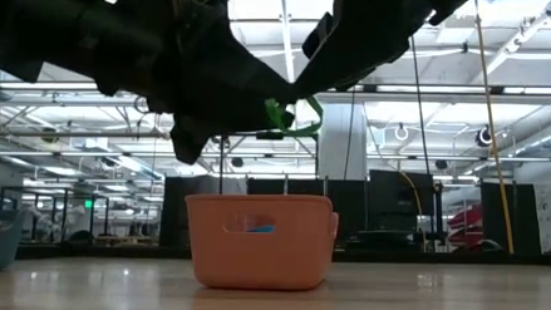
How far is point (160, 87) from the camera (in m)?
0.292
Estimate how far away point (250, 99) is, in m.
0.317
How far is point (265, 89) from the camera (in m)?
0.274
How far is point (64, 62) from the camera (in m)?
0.294
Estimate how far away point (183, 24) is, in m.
0.254
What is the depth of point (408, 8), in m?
0.304
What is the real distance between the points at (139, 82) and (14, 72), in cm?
10.0
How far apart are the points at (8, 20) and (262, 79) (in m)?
0.182
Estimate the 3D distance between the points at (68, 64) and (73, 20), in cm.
3.3
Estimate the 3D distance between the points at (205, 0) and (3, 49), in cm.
14.7
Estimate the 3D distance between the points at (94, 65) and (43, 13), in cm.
4.7
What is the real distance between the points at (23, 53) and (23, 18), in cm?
3.0
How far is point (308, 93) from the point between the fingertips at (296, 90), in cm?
0.9
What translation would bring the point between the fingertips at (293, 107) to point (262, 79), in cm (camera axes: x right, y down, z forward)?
-2.0, -1.4, -2.2
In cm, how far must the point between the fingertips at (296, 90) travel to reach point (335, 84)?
3.4
